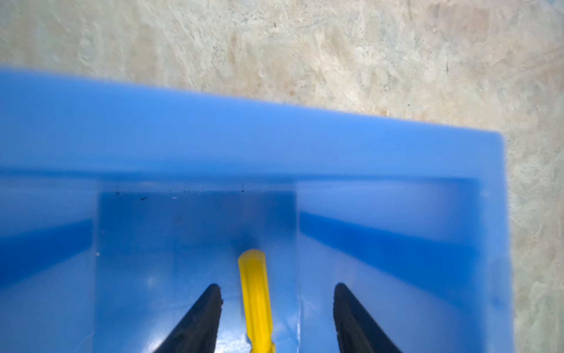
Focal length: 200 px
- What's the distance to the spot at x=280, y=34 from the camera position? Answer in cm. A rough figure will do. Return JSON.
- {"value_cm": 16}
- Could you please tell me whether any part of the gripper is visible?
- Yes, it is.
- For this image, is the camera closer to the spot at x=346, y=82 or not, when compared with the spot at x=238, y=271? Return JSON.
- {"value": false}
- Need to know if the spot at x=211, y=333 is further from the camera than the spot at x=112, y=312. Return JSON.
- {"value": false}
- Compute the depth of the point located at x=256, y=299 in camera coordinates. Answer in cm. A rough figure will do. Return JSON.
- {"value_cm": 12}
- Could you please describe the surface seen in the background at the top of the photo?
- Mottled beige-grey, like bare concrete
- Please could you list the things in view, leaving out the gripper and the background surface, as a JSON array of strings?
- ["blue bin", "long thin yellow object"]
